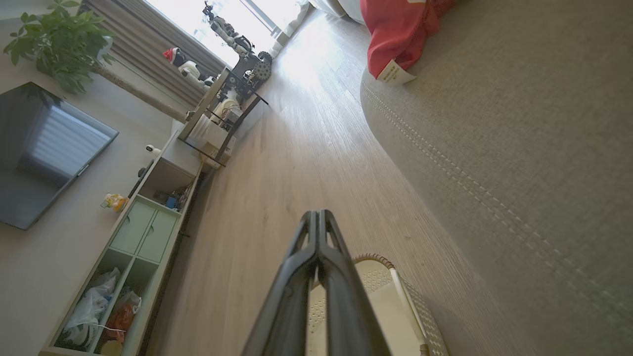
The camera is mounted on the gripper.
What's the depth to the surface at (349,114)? Somewhere near 1.09 meters.
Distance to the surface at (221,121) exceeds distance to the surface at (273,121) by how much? Something like 0.80 meters.
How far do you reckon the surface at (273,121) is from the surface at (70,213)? Around 1.70 meters.
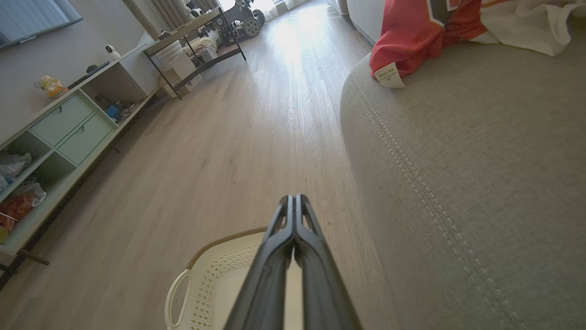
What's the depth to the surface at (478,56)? Somewhere near 0.24 meters.
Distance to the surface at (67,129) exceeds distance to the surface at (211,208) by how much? Something like 0.48 meters.
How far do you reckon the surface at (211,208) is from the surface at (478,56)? Around 0.85 meters.
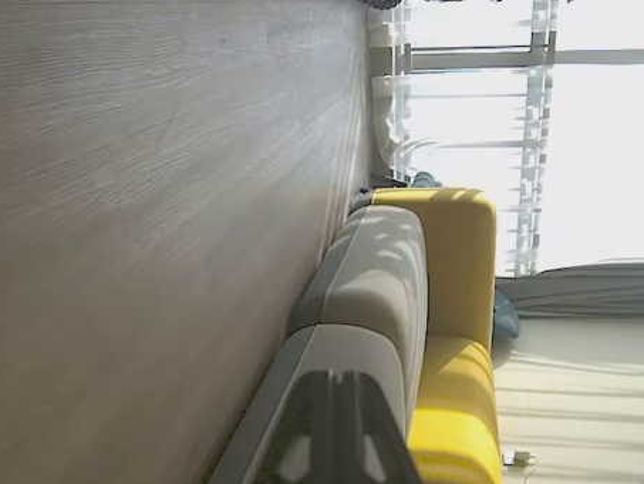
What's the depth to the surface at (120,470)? Somewhere near 1.04 meters.
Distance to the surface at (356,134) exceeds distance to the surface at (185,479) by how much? Something like 2.10 meters.
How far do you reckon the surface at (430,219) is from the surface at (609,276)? Around 1.59 meters.
